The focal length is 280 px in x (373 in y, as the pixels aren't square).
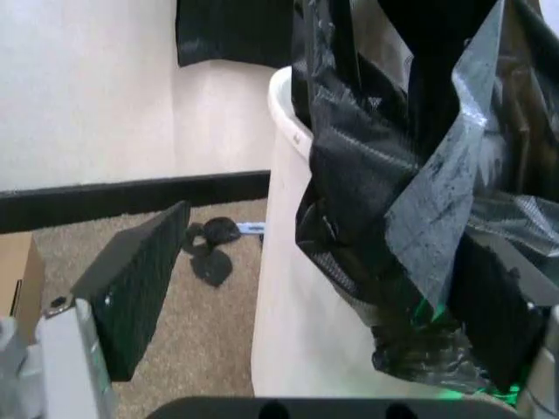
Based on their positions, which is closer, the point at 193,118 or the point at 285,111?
the point at 285,111

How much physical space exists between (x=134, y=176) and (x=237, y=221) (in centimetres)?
18.8

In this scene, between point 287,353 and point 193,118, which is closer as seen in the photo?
point 287,353

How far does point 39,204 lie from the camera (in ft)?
1.344

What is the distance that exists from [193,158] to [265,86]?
6.39 inches

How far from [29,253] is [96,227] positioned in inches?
4.55

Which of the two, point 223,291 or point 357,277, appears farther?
point 223,291

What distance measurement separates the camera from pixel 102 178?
443 millimetres

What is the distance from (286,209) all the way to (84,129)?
35.5cm

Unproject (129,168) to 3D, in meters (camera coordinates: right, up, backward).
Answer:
(-0.240, 0.053, -0.457)

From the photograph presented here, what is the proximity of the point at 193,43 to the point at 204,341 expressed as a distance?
1.016ft

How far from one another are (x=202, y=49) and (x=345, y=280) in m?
0.390

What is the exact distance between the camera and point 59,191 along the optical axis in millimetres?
418

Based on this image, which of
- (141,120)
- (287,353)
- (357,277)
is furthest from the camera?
(141,120)

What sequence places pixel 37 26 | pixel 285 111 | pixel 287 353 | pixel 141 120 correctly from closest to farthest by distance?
pixel 285 111
pixel 287 353
pixel 37 26
pixel 141 120

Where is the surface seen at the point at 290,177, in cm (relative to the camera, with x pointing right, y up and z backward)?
(0.9, 1.8, -20.0)

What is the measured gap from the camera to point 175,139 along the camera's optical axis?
0.477m

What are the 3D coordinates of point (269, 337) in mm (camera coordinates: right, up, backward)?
(-8, -91, -274)

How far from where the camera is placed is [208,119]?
0.491 meters

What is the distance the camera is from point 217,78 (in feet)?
1.549

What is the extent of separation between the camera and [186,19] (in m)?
0.379

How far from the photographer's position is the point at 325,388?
23.3 centimetres

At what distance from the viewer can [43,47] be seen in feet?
1.146
